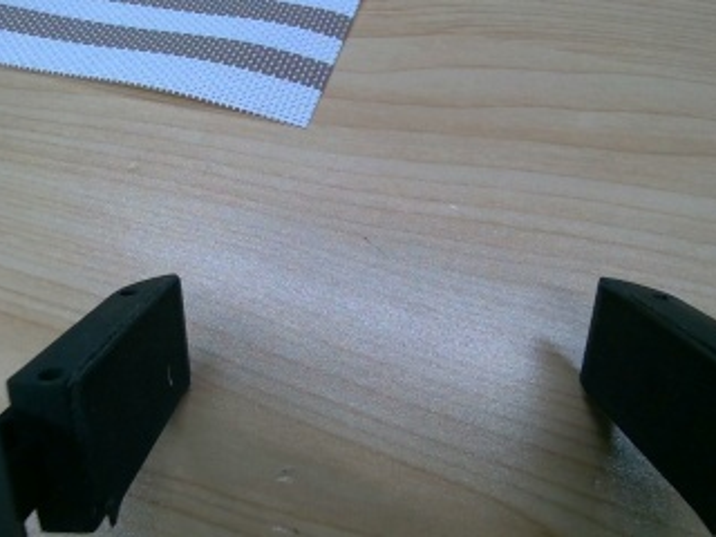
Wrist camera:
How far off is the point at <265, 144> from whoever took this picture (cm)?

13.2

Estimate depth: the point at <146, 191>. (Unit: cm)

12.3

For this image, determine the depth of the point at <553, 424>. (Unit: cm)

9.9

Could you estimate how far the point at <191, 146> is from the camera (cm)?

13.1

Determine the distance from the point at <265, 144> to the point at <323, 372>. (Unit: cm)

6.5

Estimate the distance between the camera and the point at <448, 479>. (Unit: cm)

9.3

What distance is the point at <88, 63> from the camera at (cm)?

14.4

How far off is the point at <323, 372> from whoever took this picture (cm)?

10.2

